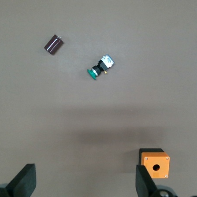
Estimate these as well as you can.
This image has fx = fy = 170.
Along whichever side is longest, how long is the small dark block at <53, 43> in m? Format: JSON Answer: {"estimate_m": 0.056}
Quick one: depth of the small dark block at <53, 43> in m? Format: JSON Answer: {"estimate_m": 0.489}
